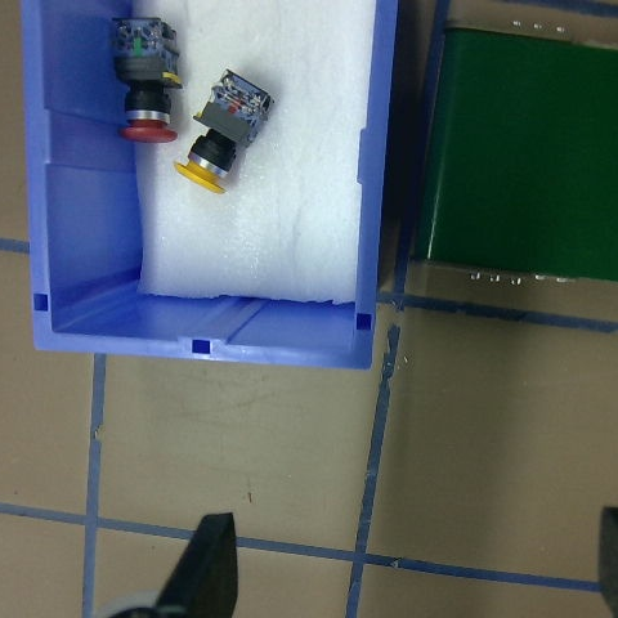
Operator question: is the yellow-capped button at (219, 128) to the gripper's left in this view? Write 1 for yes and 0 for no. -> 1
How far left/right, up/down and in/out from the fingertips is the red-capped button at (148, 92)? -> left by 162mm / up by 177mm / forward by 265mm
Using the camera on my hand, how far up or down is the yellow-capped button at (219, 128) from where I point? -> up by 153mm
Along the gripper's forward direction, how far do the fingertips have left to the yellow-capped button at (219, 128)? -> 262mm
